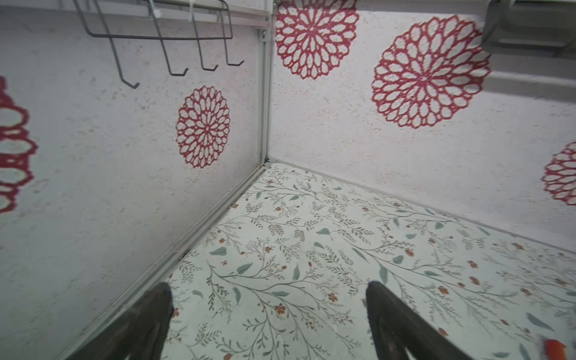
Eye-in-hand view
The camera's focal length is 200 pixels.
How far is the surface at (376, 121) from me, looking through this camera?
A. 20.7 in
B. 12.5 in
A
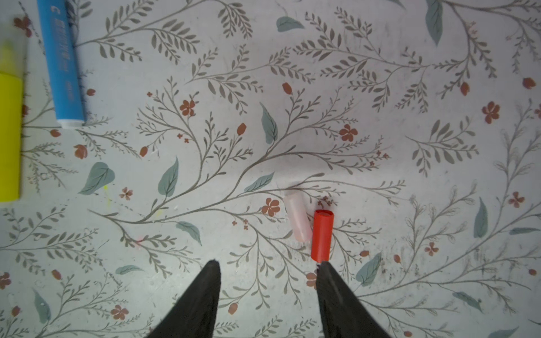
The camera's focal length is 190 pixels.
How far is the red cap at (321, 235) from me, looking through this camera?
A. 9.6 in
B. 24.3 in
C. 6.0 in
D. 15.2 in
C
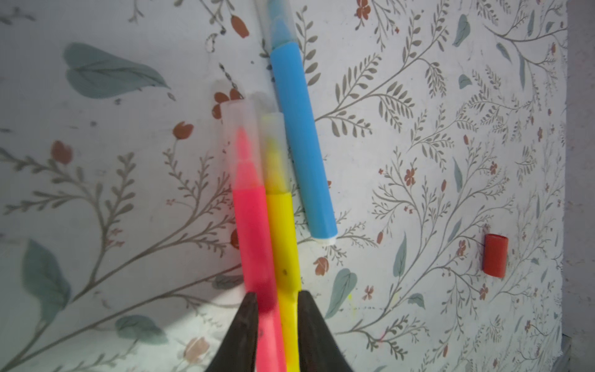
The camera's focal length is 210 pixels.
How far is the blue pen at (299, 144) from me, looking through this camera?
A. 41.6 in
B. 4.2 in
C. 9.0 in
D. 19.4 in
B
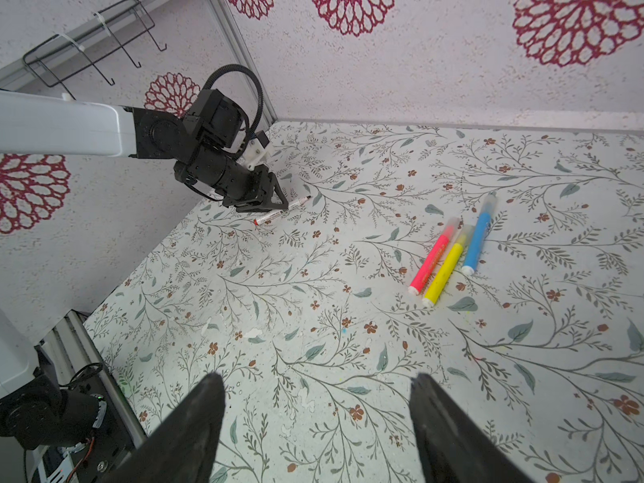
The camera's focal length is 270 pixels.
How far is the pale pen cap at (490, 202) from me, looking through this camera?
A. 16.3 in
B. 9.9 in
A
